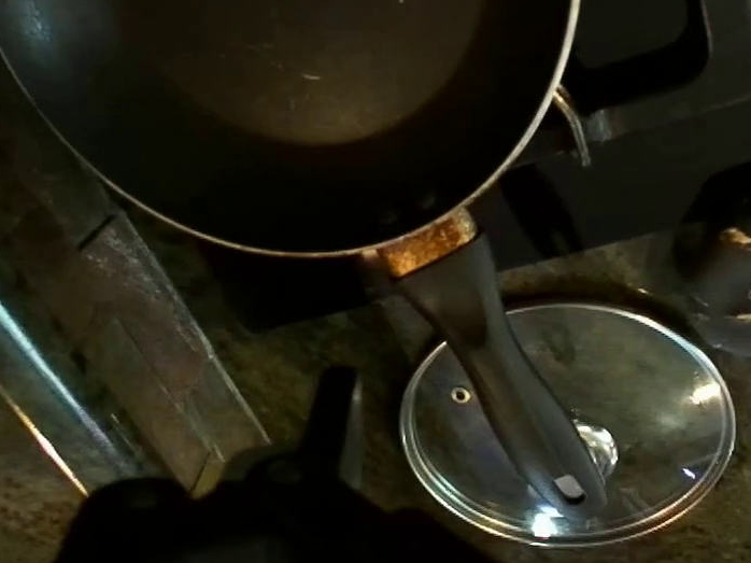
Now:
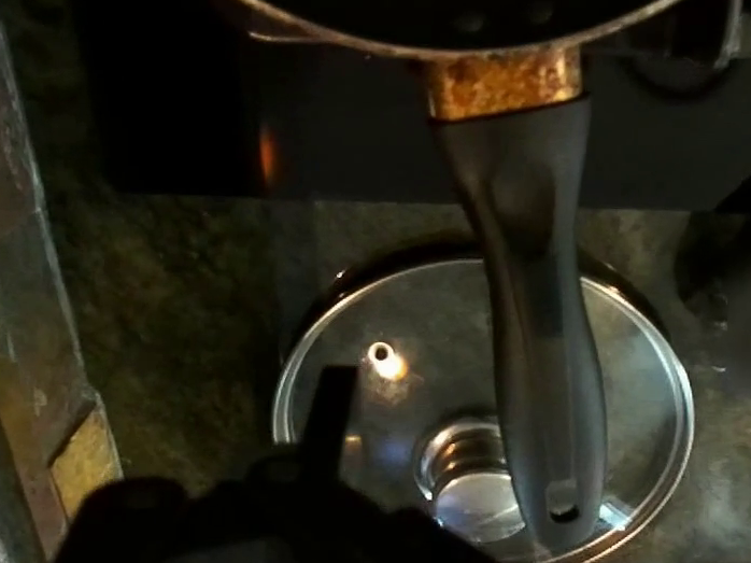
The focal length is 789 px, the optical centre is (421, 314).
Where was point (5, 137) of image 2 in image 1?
[176, 322]
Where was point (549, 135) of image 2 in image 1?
[465, 265]
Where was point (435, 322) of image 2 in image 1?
hidden
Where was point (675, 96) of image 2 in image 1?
[603, 159]
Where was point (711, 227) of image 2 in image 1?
[678, 237]
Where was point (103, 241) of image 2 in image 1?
[257, 364]
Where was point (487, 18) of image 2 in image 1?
[400, 210]
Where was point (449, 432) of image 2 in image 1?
hidden
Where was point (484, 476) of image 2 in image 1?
hidden
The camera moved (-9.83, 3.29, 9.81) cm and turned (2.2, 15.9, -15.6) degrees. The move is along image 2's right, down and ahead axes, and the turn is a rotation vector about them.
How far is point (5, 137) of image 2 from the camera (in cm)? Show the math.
Match in image 1: (176, 322)
Lens distortion: small
With the camera's turn undone = (176, 322) rotated by (-2.2, -15.9, 15.6) degrees = (-87, 247)
Parallax in y = 247 - 137 = 110 px
Pixels from centre = 247 - 314 = -67 px
Depth = (focal length * move down - pixels from centre * move ahead) / parallax = (789 * 3.29 - (-67) * 9.81) / 110 = (2595.81 - (-657.27)) / 110 = 3253.08 / 110 = 29.6 cm
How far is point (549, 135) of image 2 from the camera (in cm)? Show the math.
Match in image 1: (465, 265)
Lens distortion: small
With the camera's turn undone = (465, 265) rotated by (-2.2, -15.9, 15.6) degrees = (254, 278)
Parallax in x = 254 - 549 = -295 px
Pixels from centre = 254 - 421 = -167 px
Depth = (focal length * move right - pixels from centre * move ahead) / parallax = (789 * (-9.83) - (-167) * 9.81) / (-295) = (-7755.87 - (-1638.27)) / (-295) = -6117.6 / (-295) = 20.7 cm
